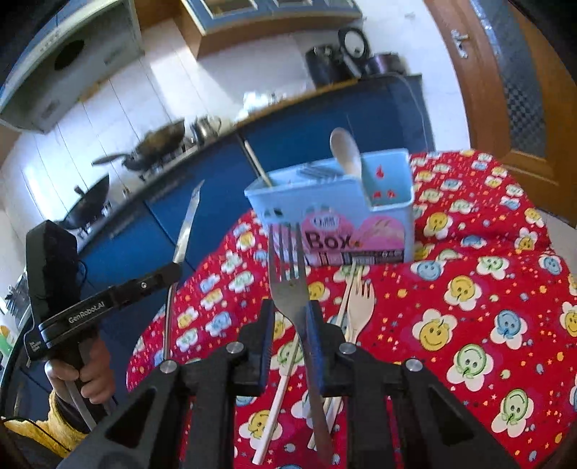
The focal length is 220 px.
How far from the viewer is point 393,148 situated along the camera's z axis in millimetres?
1000

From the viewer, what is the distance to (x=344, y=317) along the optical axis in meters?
0.201

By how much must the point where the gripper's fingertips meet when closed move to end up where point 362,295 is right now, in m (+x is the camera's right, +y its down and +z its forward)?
(0.072, 0.008, 0.081)

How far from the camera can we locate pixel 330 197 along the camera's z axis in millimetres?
208

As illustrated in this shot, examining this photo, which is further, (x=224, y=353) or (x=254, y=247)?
(x=254, y=247)

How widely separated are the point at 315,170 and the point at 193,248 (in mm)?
607

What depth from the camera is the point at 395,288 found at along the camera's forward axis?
0.655 ft

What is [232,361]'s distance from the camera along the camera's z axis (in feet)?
0.237

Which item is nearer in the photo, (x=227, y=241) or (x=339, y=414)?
(x=339, y=414)

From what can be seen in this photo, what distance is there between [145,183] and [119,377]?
2.850 ft

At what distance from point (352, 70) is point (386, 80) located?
18.8 centimetres

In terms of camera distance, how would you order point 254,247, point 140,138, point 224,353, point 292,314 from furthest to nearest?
point 140,138 > point 254,247 > point 292,314 > point 224,353

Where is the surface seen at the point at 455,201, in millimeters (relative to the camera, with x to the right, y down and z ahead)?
(238, -71, 246)

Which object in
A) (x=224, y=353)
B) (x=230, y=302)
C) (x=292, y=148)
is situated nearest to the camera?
(x=224, y=353)

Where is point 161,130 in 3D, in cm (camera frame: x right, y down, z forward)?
(-48.7, -45.9, 65.2)

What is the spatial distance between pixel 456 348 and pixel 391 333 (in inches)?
2.41

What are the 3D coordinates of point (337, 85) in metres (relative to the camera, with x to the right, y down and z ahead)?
(0.197, -0.682, 0.710)

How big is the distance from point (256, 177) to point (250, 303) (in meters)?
0.580

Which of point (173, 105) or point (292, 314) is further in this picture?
point (173, 105)

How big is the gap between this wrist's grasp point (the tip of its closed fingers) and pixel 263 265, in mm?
204

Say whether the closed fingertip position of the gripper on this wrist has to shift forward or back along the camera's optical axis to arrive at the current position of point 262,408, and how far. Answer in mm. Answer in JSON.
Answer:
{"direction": "forward", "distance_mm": 30}

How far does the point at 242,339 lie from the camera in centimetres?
8.7

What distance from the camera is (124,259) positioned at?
0.621 meters

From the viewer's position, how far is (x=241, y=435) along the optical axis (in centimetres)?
14.1

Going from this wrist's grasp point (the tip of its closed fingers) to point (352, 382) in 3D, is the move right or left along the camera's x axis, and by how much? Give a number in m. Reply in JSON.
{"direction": "right", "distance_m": 0.020}

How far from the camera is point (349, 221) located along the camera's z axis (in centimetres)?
21.7

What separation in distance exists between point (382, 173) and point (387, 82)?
1.080 metres
